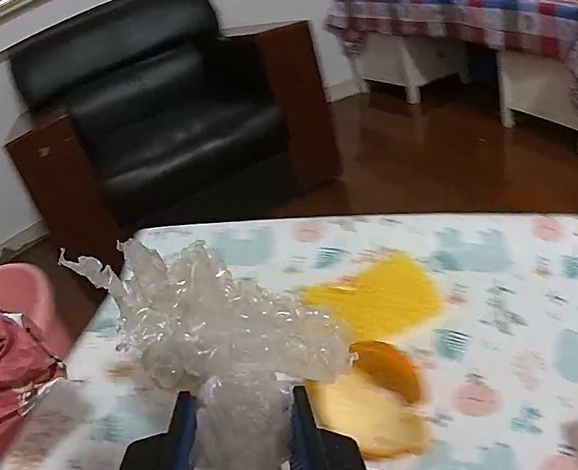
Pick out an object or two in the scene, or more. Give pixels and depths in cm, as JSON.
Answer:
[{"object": "bin", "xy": [27, 291], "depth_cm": 35.9}]

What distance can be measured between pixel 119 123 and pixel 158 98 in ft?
0.533

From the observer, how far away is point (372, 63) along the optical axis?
207.2 centimetres

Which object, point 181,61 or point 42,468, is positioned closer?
point 42,468

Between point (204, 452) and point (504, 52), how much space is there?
1.713m

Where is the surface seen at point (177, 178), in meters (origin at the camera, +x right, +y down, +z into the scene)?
(-0.292, -0.155, 1.130)

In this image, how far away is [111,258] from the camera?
44.89 inches

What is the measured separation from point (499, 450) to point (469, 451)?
0.61 inches

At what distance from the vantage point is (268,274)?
0.321m

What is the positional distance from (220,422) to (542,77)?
1.662 meters

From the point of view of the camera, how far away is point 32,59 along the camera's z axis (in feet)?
4.234

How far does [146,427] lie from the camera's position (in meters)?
0.230

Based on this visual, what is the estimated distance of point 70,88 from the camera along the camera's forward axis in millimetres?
1356

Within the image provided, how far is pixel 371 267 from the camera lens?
0.280 meters

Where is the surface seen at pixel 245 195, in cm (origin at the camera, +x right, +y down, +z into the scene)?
(-12.6, -11.9, 128.2)

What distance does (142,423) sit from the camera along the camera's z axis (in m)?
0.232

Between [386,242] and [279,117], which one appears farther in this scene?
[279,117]

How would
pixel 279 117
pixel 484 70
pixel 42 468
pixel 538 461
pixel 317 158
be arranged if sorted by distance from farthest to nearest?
pixel 484 70 > pixel 317 158 > pixel 279 117 > pixel 42 468 > pixel 538 461
